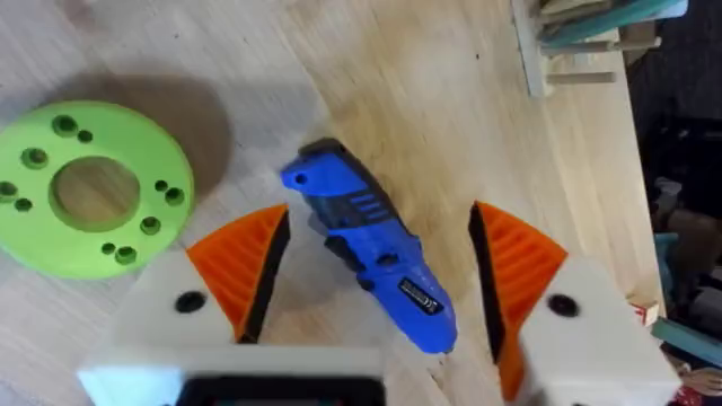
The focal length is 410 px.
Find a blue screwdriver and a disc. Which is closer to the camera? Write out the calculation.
Blue screwdriver: at (372, 262), depth ≈ 26.3 cm
Disc: at (91, 185), depth ≈ 21.4 cm
Depths: 21.4 < 26.3
Answer: disc
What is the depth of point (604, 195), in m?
0.48
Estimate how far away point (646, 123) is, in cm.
217.0
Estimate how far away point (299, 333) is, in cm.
30.1
